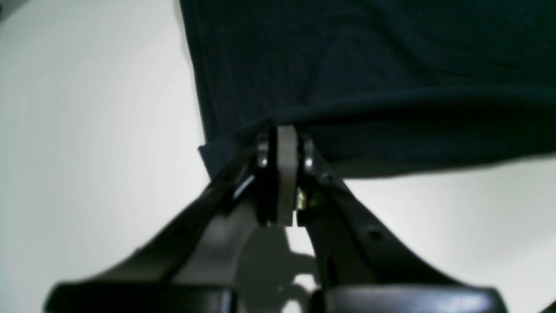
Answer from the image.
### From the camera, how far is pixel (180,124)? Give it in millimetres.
The camera is 252 mm from pixel (180,124).

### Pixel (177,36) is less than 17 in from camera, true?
Yes

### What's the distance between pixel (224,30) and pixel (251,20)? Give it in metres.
About 0.034 m apart.

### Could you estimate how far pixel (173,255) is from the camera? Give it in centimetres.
I'd estimate 5.5 cm.

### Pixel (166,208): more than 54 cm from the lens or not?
No

